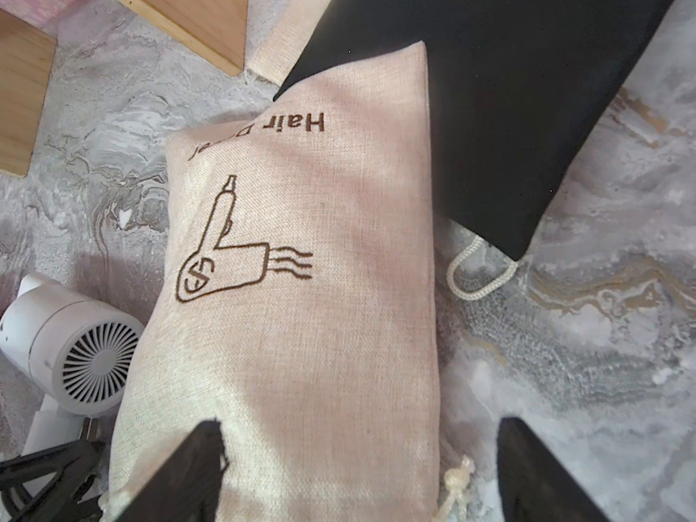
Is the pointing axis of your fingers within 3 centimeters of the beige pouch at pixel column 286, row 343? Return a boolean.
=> False
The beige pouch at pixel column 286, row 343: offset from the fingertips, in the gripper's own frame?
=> 2.8 centimeters to the left, 3.7 centimeters down, 6.7 centimeters forward
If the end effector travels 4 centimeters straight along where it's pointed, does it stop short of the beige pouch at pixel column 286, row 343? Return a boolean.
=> True
